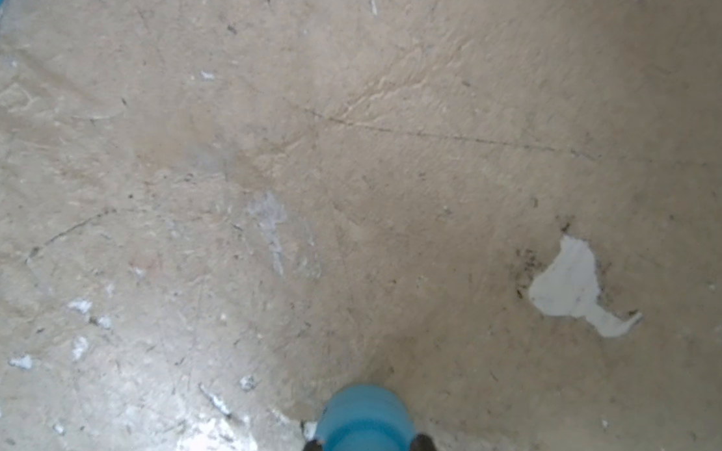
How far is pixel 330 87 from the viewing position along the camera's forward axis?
11.1cm

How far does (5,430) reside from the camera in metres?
0.114

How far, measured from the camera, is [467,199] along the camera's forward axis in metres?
0.115

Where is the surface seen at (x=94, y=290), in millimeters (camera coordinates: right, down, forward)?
(-68, 15, 112)

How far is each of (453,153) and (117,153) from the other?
8.6cm

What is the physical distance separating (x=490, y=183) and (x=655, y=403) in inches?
2.91

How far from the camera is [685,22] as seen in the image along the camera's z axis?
0.114m

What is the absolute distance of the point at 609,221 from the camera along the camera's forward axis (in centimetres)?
11.7

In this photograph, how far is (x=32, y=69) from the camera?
0.107 metres

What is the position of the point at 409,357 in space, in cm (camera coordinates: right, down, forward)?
(1.3, 3.3, 11.8)

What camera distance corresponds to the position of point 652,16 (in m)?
0.114

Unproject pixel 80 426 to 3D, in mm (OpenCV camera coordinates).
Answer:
(-73, 49, 115)

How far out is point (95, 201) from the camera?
0.111 m

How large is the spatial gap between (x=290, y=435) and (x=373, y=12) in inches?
4.14

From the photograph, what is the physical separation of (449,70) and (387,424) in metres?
0.082

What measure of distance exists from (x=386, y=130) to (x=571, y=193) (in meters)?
0.052

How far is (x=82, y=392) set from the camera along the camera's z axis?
114 mm

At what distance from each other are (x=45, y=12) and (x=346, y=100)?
7.7 cm
